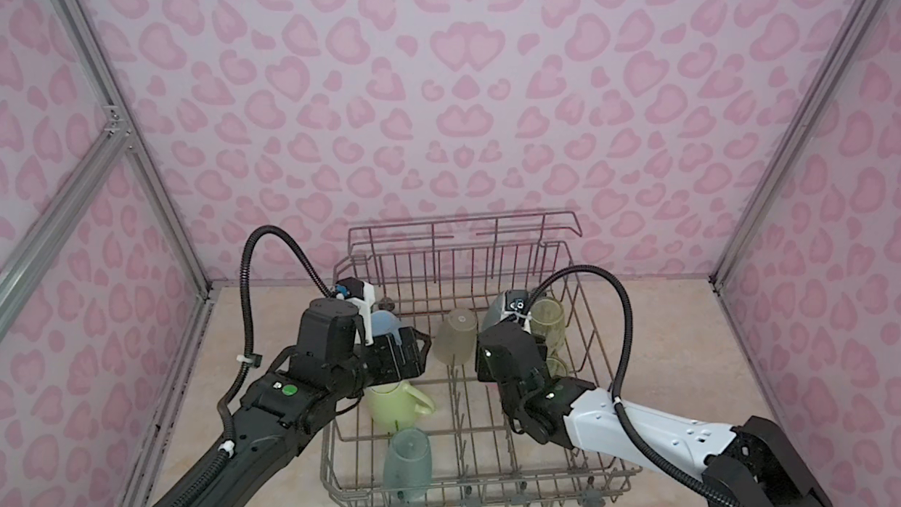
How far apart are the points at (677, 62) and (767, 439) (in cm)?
68.5
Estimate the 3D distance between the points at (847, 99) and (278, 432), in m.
1.007
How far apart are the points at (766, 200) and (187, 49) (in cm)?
109.0
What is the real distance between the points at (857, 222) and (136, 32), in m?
1.193
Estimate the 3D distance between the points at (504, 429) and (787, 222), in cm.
68.5
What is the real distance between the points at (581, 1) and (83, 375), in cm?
98.4
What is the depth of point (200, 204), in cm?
110.0
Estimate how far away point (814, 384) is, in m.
0.990
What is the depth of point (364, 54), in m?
0.895
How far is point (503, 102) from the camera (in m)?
0.954
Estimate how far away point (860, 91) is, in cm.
86.3
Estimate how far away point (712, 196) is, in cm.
110.2
